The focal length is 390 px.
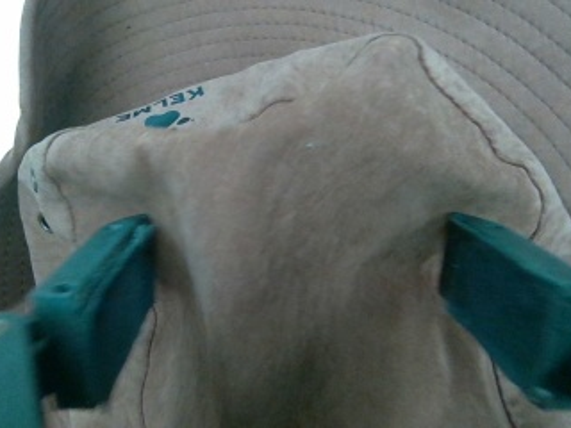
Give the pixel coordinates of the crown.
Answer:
(306, 205)

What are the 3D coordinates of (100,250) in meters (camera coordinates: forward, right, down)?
(0.075, -0.037, 0.007)

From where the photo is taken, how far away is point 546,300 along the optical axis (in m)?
0.07

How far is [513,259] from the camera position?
75 mm

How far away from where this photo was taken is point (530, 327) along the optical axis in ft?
0.23

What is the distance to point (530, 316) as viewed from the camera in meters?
0.07

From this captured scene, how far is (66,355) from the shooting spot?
6.2 cm

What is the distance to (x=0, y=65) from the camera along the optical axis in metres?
0.19

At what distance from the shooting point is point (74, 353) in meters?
0.06

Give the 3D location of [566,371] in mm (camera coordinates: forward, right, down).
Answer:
(69, 47, 27)

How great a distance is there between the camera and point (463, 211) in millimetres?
93
